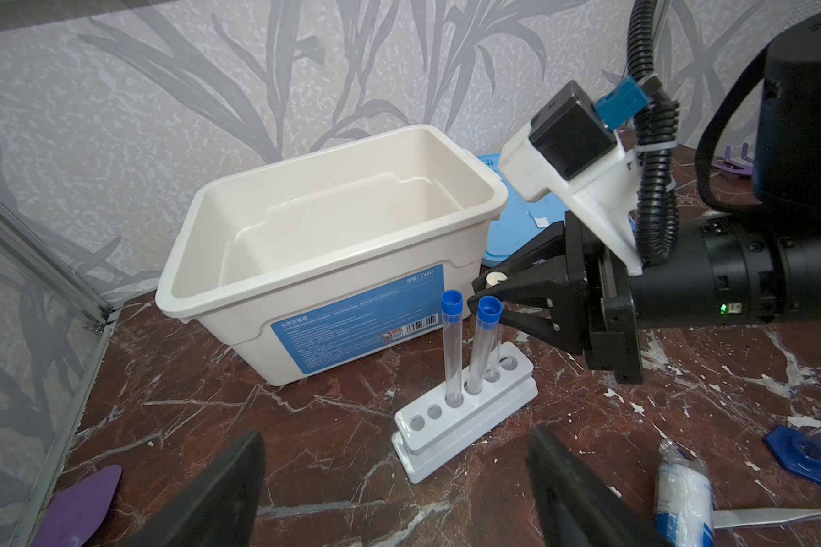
the rack at (462, 422) left or right of hand ... right
lateral correction for the white-capped tube at (495, 280) (cm; count right as positive) ... 8
the white-capped tube at (495, 280) depth along approach from the gripper tips (cm) ... 14
